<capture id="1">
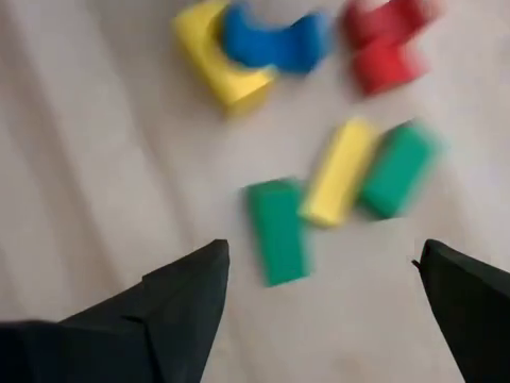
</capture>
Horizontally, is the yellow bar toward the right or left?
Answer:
right
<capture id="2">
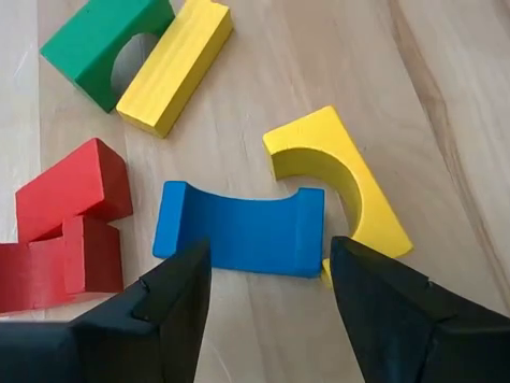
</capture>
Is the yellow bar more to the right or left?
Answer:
left
